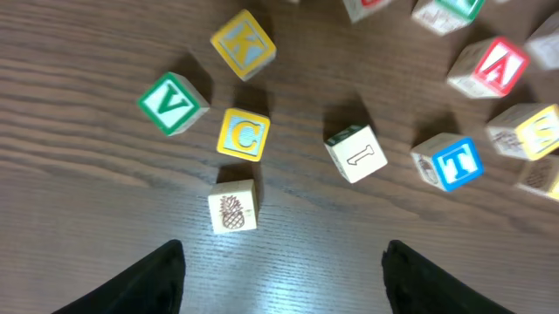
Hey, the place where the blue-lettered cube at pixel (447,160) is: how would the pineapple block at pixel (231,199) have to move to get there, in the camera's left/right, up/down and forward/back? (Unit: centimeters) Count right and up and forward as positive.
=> (15.0, 2.6, 0.3)
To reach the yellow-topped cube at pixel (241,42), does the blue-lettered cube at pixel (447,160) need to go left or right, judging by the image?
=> left
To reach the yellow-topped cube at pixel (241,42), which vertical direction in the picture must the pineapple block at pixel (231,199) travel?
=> up
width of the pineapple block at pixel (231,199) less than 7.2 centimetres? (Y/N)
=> Y
